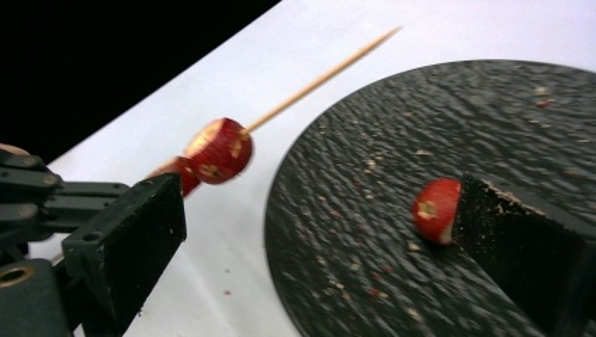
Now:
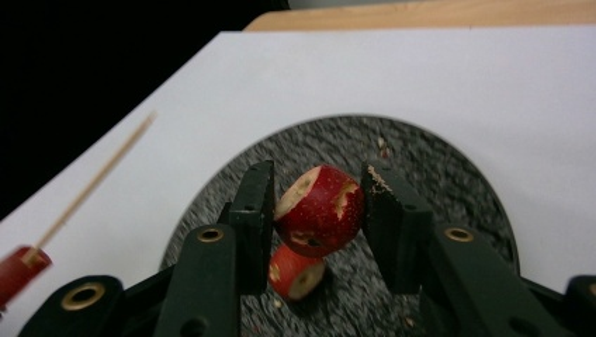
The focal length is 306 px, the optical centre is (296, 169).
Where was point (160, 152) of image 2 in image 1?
[244, 93]
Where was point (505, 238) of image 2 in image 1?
out of view
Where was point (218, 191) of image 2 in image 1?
[326, 129]
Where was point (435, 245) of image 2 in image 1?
on the gripper
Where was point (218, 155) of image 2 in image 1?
[312, 99]
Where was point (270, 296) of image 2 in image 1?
[399, 240]
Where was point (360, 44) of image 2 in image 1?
out of view
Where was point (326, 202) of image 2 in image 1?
moved
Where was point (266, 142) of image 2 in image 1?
[383, 83]
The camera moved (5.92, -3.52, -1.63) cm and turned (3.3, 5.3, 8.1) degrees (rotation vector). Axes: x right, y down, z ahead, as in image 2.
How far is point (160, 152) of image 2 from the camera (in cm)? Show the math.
In image 1: (244, 93)
Lens distortion: small
With the camera's turn undone = (244, 93) rotated by (-3.3, -5.3, -8.1) degrees = (206, 120)
Parallax in x = 206 - 160 = 46 px
Pixels from centre = 206 - 296 = -90 px
Depth = (focal length * move right - pixels from centre * move ahead) / parallax = (306 * 5.92 - (-90) * (-1.63)) / 46 = (1811.52 - 146.7) / 46 = 1664.82 / 46 = 36.2 cm
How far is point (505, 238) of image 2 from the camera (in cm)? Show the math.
In image 1: out of view, so can't triangulate
Estimated depth ≈ 13.6 cm
